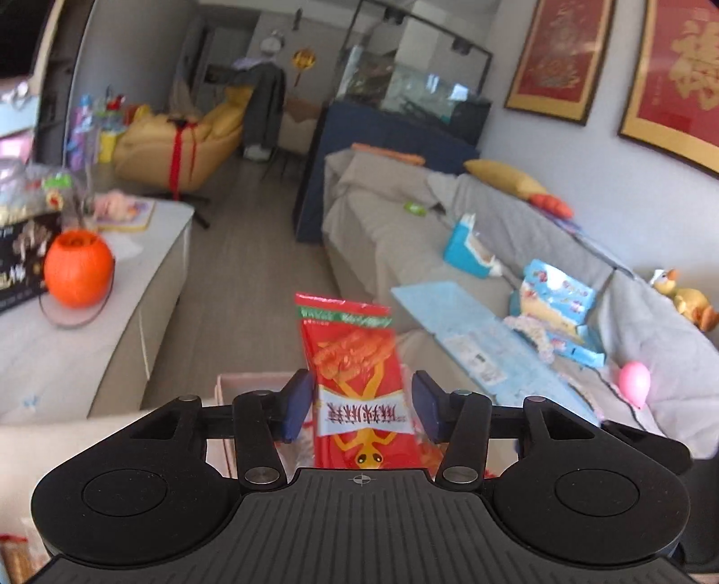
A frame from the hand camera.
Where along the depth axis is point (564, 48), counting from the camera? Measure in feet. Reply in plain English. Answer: The camera is 3.9 feet from point (564, 48).
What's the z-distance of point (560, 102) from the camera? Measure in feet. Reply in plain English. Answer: I'd estimate 4.2 feet.
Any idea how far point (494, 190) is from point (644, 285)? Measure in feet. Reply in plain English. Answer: Roughly 2.9 feet.
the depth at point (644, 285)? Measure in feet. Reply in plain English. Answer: 2.5 feet, roughly.
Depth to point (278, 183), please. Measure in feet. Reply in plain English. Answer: Roughly 10.1 feet from the viewpoint.
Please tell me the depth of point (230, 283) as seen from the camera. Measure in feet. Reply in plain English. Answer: 4.7 feet from the camera.
